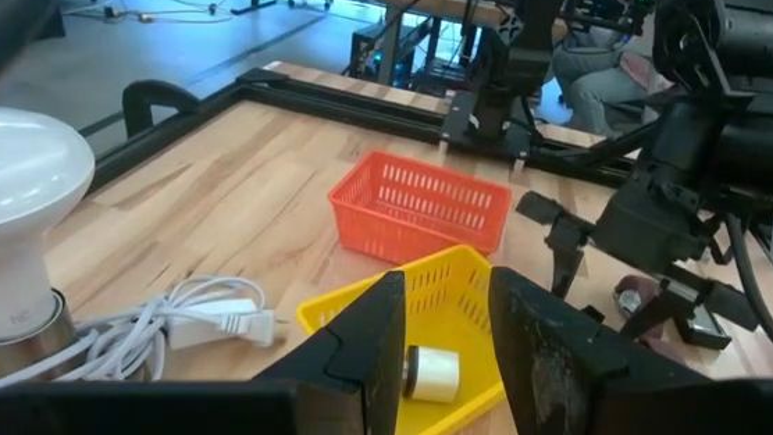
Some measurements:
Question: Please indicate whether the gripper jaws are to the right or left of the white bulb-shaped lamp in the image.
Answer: Right

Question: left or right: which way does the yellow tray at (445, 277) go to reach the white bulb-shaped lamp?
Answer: Left

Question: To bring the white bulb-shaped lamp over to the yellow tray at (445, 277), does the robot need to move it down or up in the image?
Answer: Down

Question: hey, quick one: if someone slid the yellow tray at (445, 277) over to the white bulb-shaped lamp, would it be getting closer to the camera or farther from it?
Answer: Closer

